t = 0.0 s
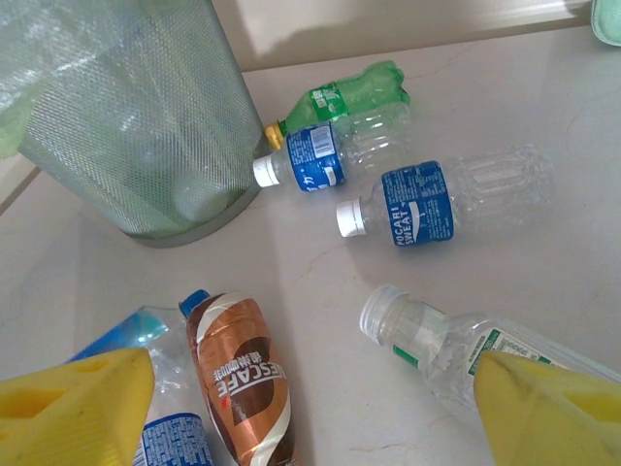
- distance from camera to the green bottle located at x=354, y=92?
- 39.7 cm
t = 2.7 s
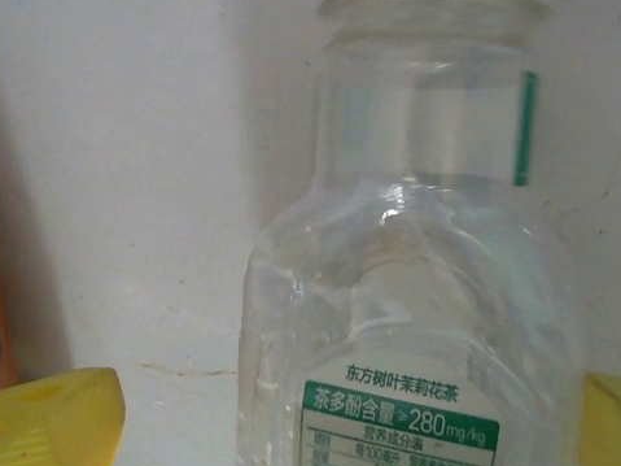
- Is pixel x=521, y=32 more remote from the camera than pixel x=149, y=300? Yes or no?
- no
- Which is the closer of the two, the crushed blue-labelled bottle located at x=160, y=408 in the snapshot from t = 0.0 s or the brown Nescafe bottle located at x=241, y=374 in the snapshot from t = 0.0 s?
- the brown Nescafe bottle
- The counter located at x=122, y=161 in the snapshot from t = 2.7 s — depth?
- 14.5 cm
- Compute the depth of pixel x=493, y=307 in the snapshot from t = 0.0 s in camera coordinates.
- 27.7 cm
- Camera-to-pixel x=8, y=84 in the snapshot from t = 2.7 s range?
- 15.1 cm
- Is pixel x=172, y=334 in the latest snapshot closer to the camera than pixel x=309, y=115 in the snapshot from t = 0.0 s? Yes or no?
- yes
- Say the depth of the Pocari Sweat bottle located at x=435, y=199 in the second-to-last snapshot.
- 28.1 cm
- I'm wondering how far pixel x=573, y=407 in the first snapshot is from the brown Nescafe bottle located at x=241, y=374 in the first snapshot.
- 21.1 cm
